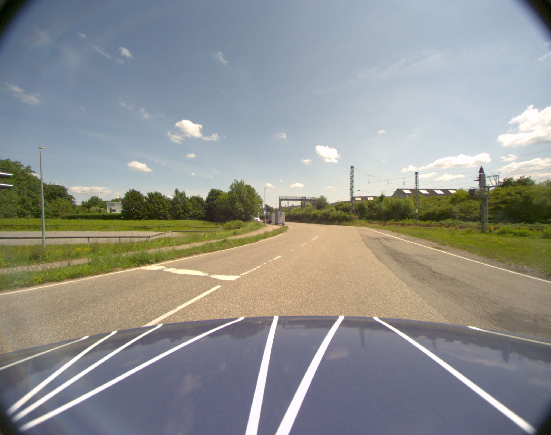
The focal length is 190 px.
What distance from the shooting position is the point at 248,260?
7988mm

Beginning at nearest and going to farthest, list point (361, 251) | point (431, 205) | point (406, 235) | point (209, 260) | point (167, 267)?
point (167, 267)
point (209, 260)
point (361, 251)
point (406, 235)
point (431, 205)

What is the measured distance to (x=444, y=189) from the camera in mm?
69914

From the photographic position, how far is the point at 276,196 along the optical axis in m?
76.9

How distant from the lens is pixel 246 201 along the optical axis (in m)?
42.1

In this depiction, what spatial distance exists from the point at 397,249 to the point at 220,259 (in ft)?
29.1

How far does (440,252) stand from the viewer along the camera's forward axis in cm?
976

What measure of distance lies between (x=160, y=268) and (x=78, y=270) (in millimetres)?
2269

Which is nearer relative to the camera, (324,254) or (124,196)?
(324,254)

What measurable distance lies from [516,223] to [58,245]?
57413 mm

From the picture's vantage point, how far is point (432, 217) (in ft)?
134

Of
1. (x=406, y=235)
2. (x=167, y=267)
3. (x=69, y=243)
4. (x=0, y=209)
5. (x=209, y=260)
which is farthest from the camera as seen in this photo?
(x=0, y=209)

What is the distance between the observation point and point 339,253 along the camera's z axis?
9244 mm

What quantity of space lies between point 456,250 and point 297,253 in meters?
8.15

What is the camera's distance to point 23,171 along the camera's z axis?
57.3 metres

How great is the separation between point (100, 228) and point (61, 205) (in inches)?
1415

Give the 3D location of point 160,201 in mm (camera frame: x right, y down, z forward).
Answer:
(-35900, -5701, 59955)

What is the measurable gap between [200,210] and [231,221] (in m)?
26.6

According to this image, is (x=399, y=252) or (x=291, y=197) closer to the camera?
(x=399, y=252)

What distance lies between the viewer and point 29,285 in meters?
4.69

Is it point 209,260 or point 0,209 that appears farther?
point 0,209

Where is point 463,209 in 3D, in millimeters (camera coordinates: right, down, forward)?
(35158, -1840, 36312)

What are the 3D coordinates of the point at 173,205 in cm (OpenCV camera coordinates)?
(-3058, -419, 5717)
